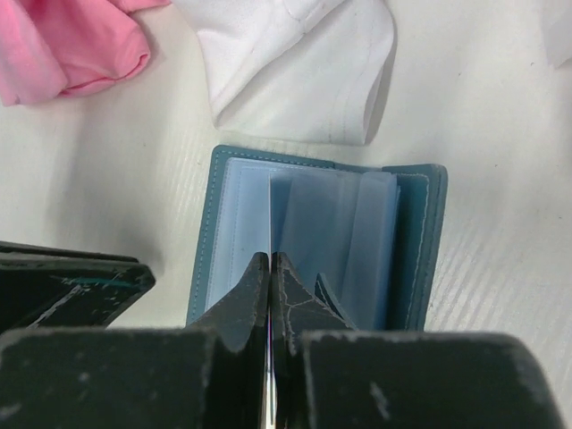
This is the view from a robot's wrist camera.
Prompt: What's the additional depth of point (146, 303) compared with point (290, 236)?
Response: 0.041 m

Prompt: What's the additional depth of point (164, 273) compared with point (539, 253)?
Response: 0.048 m

Prompt: What's the additional depth of point (191, 97) compared with point (521, 184)?
Response: 0.039 m

Prompt: From the camera, how far is point (475, 277)?
Response: 0.161 m

